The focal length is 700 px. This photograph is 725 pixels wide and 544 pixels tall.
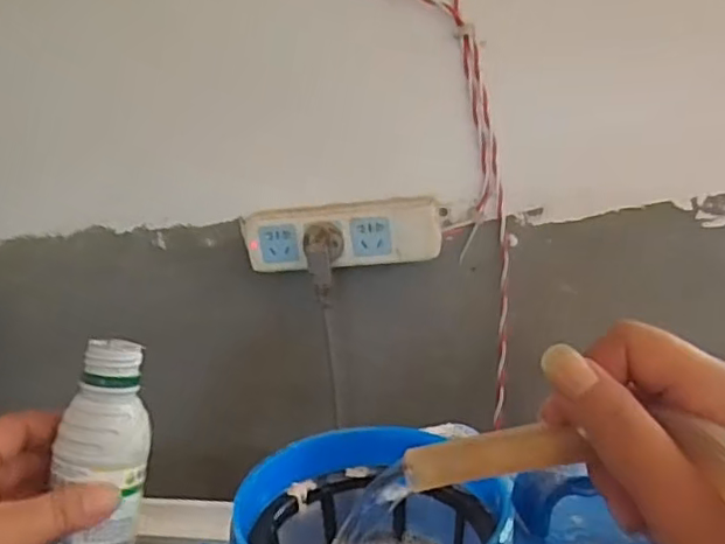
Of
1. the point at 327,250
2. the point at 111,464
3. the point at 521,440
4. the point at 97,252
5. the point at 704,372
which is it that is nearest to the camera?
the point at 704,372

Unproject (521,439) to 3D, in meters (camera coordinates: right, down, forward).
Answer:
(0.062, 0.065, 0.272)

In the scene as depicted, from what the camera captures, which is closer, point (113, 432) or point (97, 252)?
point (113, 432)

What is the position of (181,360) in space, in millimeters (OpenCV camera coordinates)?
(-183, 89, 706)

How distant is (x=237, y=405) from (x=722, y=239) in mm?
484

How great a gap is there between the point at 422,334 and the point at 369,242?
0.336 ft

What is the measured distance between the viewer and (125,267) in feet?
2.283

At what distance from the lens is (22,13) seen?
723 millimetres

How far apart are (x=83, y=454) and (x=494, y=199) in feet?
1.317

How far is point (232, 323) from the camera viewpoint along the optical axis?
701 millimetres

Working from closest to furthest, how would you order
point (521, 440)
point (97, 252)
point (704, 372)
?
1. point (704, 372)
2. point (521, 440)
3. point (97, 252)

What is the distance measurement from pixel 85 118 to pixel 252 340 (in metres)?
0.296

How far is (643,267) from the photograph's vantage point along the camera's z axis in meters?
0.611

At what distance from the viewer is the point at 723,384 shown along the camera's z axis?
231 mm

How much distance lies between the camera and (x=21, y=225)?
0.738 meters

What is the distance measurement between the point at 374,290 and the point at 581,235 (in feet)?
0.625

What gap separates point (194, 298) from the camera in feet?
2.261

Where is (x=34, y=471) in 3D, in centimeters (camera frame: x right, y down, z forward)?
(-16.9, 10.3, 36.0)

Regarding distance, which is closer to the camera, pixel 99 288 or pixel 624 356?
pixel 624 356

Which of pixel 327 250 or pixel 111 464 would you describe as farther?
pixel 327 250

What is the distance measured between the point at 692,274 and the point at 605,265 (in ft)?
0.255

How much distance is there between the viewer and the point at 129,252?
2.277 ft

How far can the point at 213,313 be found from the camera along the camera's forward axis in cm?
69.6
